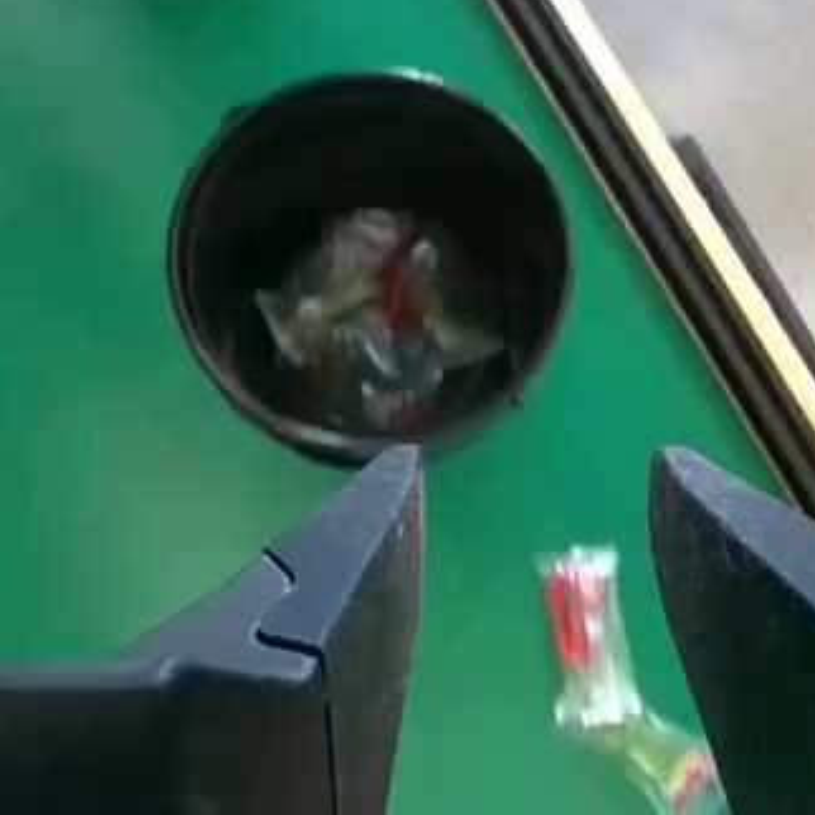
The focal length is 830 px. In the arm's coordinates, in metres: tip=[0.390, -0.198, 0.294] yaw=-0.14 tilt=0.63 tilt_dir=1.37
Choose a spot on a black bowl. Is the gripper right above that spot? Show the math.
Black bowl: at (370, 259)
Going straight down, the gripper lands at: (478, 559)
Gap right in the image: about -0.053 m
Gap up in the image: about 0.137 m
Image right, in the arm's axes = (cos(yaw), sin(yaw)) = (cos(-0.14), sin(-0.14)) = (0.990, -0.140)
Image up, in the arm's axes = (-sin(yaw), cos(yaw)) = (0.140, 0.990)
Move = gap right * image right + gap up * image up = -0.053 * (0.990, -0.140) + 0.137 * (0.140, 0.990) = (-0.033, 0.143) m
New position = tip + move = (0.390, -0.198) + (-0.033, 0.143) = (0.357, -0.055) m
Length of the move = sqrt((-0.033)^2 + 0.143^2) = 0.147 m
Lined up (within 0.02 m)? 0.147 >= 0.02, so no
